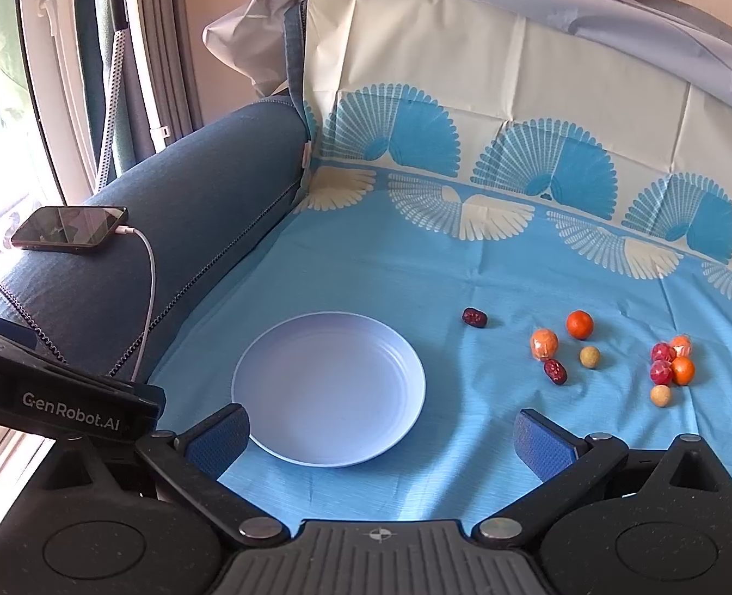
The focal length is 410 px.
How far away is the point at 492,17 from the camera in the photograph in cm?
54.3

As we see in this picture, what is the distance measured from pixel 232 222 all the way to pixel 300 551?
0.563 m

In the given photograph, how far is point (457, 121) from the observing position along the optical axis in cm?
65.3

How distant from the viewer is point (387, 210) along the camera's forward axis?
0.692 metres

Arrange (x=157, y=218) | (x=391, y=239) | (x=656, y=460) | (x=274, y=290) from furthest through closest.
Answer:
(x=391, y=239)
(x=274, y=290)
(x=157, y=218)
(x=656, y=460)

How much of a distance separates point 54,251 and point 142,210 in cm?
12.0

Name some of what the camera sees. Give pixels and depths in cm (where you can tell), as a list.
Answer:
- phone (71, 228): 37.2 cm
- pale plate (288, 379): 42.2 cm
- orange (579, 324): 45.7 cm
- patterned blue cloth (413, 265): 57.7 cm
- white charging cable (151, 281)

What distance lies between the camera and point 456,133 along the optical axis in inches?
26.15

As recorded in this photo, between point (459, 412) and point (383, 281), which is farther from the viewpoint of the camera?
point (383, 281)

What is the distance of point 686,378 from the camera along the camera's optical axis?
0.382m

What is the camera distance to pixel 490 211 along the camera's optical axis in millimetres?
674

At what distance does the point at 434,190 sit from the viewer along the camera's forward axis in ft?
2.343

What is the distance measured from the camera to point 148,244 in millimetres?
384

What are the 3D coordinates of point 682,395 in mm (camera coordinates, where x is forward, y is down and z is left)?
(382, 118, -391)

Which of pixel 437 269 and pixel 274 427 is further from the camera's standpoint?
pixel 437 269

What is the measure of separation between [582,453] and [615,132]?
69.3 centimetres

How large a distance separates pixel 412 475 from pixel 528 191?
0.542 metres

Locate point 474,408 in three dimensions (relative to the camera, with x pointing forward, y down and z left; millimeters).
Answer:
(392, 112, -109)
